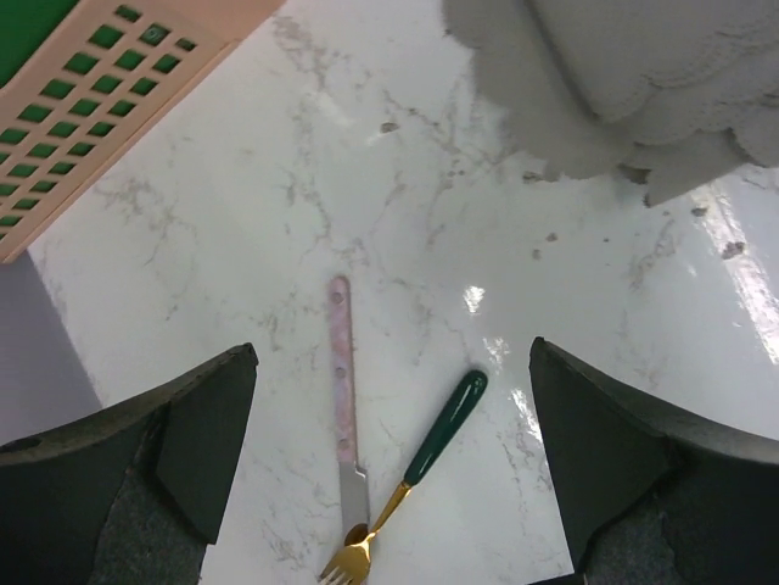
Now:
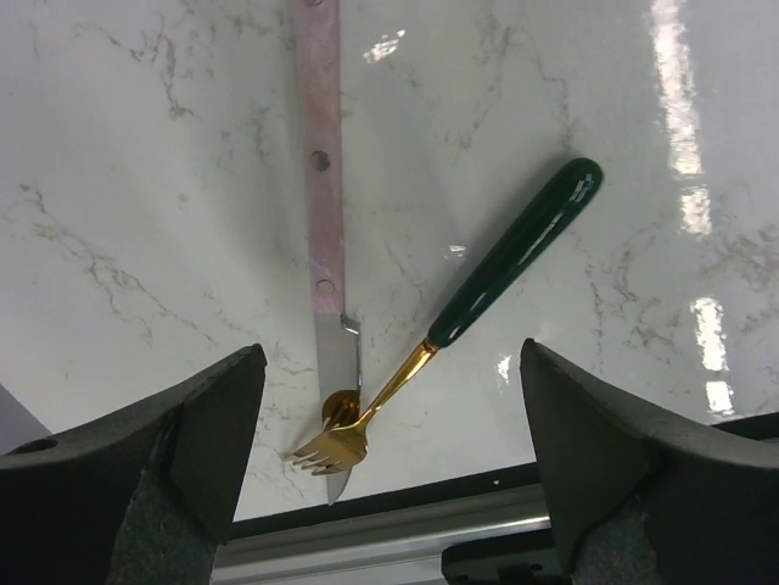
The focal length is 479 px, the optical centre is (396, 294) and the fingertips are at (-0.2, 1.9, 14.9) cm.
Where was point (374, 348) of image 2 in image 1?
[376, 488]
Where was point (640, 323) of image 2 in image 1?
[541, 473]
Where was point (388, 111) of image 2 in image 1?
[375, 347]
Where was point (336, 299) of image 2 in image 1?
[351, 451]
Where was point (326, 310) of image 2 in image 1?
[345, 459]
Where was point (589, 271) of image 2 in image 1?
[499, 436]
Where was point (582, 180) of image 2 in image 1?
[473, 382]
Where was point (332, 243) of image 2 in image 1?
[348, 416]
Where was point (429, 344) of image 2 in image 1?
[405, 483]
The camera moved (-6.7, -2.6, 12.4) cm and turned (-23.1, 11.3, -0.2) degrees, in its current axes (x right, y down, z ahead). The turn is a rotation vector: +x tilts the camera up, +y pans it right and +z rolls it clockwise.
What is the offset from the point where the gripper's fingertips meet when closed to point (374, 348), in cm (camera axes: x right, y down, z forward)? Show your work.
In image 1: (376, 488)
Lens distortion: small
Corrected for the turn = (376, 488) rotated by (23.1, -11.3, 0.2) degrees = (283, 287)
Parallax in x = 283 − 374 = -91 px
Pixels from centre = 283 − 396 = -113 px
Depth = (focal length × move right − pixels from centre × move ahead) / parallax = (479 × (-6.7) − (-113) × 12.4) / (-91) = (-3209.3 − (-1401.2)) / (-91) = -1808.1 / (-91) = 19.9 cm
Right of the camera = (x − centre x) × depth / focal length = (374 − 396) × 19.9 / 479 = -0.9 cm
Down from the camera = (y − centre y) × depth / focal length = (348 − 294) × 19.9 / 479 = 2.2 cm
From the fingertips = (right, down, depth) − fingertips = (-0.9, 2.2, 19.9) − (-0.2, 1.9, 14.9) = (-0.7, 0.3, 5.0) cm
Between the fingers? no
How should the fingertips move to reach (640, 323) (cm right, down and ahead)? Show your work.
In image 1: (541, 473)
Lens distortion: small
Corrected for the turn = (541, 473) rotated by (23.1, -11.3, 0.2) degrees = (436, 269)
Parallax in x = 436 − 640 = -204 px
Pixels from centre = 436 − 396 = 40 px
Depth = (focal length × move right − pixels from centre × move ahead) / parallax = (479 × (-6.7) − 40 × 12.4) / (-204) = (-3209.3 − 496) / (-204) = -3705.3 / (-204) = 18.2 cm
Right of the camera = (x − centre x) × depth / focal length = (640 − 396) × 18.2 / 479 = 9.3 cm
Down from the camera = (y − centre y) × depth / focal length = (323 − 294) × 18.2 / 479 = 1.1 cm
From the fingertips = (right, down, depth) − fingertips = (9.3, 1.1, 18.2) − (-0.2, 1.9, 14.9) = (9.5, -0.8, 3.3) cm
Between the fingers? no
